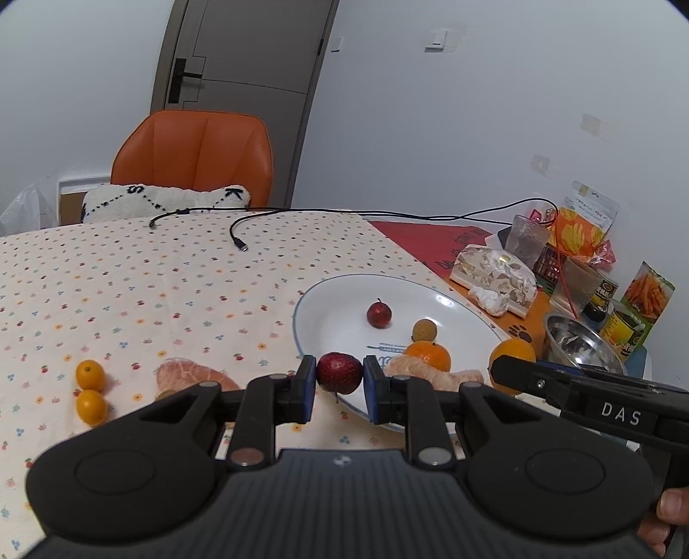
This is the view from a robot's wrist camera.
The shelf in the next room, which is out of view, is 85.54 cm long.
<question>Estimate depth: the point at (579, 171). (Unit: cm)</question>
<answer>63.4 centimetres</answer>
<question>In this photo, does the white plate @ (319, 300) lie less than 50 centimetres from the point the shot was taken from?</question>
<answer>yes</answer>
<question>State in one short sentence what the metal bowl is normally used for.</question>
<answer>It is normally used for holding or mixing food.</answer>
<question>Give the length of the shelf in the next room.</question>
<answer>85.54 cm</answer>
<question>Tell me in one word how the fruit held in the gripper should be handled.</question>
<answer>Gently</answer>
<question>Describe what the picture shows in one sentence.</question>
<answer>A black gripper holds a dark red fruit above a patterned tablecloth, with a white plate of food, loose orange fruits, a black cable and snack packages on the table, and an orange-brown chair and a grey door behind.</answer>
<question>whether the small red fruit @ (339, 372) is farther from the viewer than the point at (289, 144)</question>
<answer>no</answer>
